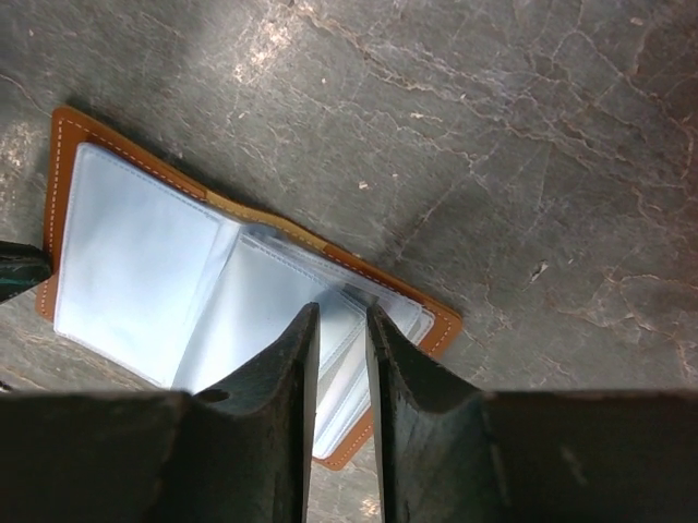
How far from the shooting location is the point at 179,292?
0.164 m

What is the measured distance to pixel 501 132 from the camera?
0.124 m

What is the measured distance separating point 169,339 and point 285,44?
123mm

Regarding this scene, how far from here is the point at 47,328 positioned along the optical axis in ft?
0.657

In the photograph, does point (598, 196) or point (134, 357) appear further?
point (134, 357)

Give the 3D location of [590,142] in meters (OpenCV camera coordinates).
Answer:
(0.070, -0.035, 0.121)

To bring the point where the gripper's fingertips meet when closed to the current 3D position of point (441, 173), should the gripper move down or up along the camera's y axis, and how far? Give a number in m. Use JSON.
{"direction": "up", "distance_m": 0.045}

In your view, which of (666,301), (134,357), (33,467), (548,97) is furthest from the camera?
(134,357)

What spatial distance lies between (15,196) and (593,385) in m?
0.236

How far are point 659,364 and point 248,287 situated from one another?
0.493ft

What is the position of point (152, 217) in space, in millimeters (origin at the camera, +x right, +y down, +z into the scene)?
(-69, -16, 152)

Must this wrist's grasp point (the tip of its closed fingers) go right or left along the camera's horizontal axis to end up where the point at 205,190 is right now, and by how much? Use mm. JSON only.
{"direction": "left", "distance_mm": 46}

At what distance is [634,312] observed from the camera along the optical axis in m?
0.143

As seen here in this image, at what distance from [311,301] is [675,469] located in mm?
131

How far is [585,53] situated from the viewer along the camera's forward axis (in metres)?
0.112

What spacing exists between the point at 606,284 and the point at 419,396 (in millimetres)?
101

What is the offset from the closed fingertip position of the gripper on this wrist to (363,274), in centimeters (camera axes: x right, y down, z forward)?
(0.8, -1.4, 0.5)

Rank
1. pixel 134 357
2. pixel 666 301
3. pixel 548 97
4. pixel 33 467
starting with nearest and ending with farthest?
pixel 33 467
pixel 548 97
pixel 666 301
pixel 134 357

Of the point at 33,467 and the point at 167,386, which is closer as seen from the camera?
the point at 33,467

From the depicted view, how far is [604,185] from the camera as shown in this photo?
0.414 feet

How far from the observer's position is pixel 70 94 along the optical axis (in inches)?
5.63

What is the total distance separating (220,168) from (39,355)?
0.493 feet

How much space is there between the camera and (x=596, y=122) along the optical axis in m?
0.119

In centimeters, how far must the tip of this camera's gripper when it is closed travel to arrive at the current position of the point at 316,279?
1.5

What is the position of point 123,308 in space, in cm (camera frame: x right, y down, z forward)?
(-9.2, 1.9, 17.4)

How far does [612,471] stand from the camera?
0.030 meters

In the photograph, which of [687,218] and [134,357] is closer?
[687,218]
